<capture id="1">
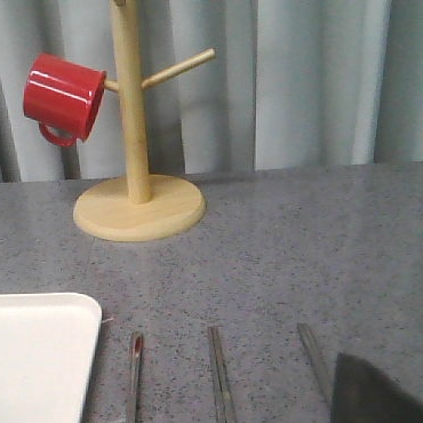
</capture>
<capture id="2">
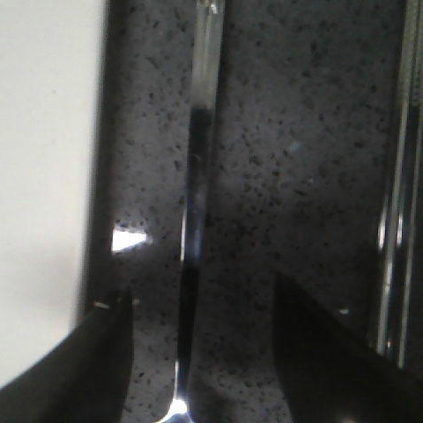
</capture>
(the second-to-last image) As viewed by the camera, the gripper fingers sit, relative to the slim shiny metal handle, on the right.
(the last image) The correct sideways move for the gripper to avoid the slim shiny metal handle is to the left.
